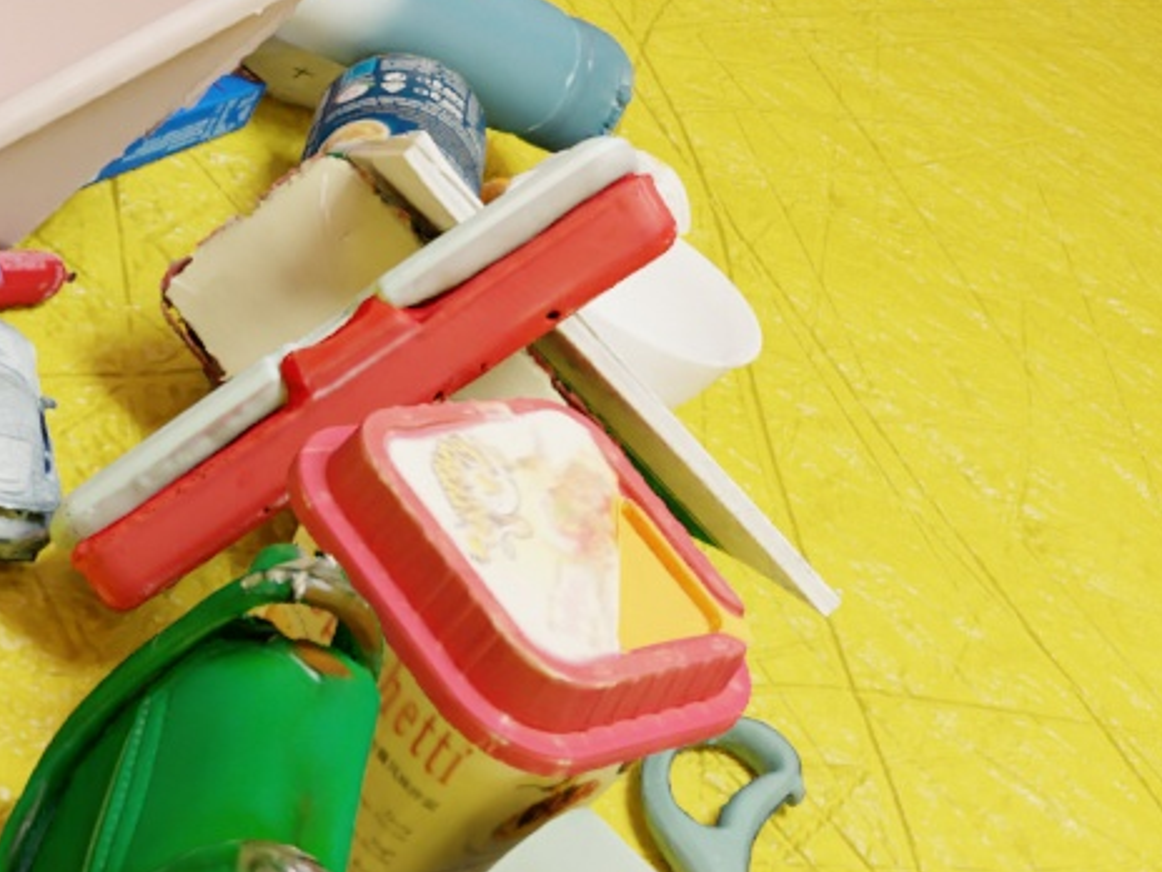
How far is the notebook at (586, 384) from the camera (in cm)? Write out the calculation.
Endpoints: (381, 143), (817, 612)
Physical size ≈ 22.4 cm
Apparent size = √((817 − 381)² + (612 − 143)²) = 640 px
Focal length ≈ 2300 px
Distance = focal length × physical size / apparent size = 2300 × 22.4 / 640 = 80.5 cm
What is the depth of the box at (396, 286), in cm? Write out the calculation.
Endpoints: (154, 440), (674, 191)
Physical size ≈ 18.9 cm
Apparent size = √((674 − 154)² + (440 − 191)²) = 577 px
Distance = focal length × physical size / apparent size = 2300 × 18.9 / 577 = 75.3 cm
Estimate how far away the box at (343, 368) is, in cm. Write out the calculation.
Endpoints: (78, 570), (655, 174)
Physical size ≈ 20.6 cm
Apparent size = √((655 − 78)² + (570 − 174)²) = 700 px
Distance = focal length × physical size / apparent size = 2300 × 20.6 / 700 = 67.7 cm
